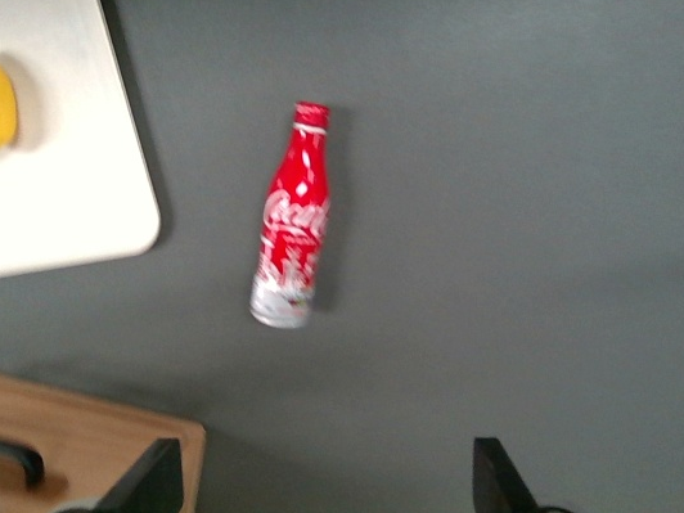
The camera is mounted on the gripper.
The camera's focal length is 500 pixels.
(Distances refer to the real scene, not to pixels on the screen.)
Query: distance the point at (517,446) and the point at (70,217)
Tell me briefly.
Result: It's about 19.2 inches.
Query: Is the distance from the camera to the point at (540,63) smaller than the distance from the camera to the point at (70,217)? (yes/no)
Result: Yes
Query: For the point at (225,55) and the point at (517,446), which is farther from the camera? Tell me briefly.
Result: The point at (517,446) lies farther out.
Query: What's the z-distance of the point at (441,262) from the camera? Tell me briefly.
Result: Roughly 17.7 inches from the viewpoint.
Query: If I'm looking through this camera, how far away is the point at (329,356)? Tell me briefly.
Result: The depth is 18.9 inches.
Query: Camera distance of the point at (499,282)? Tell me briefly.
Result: Around 17.7 inches.
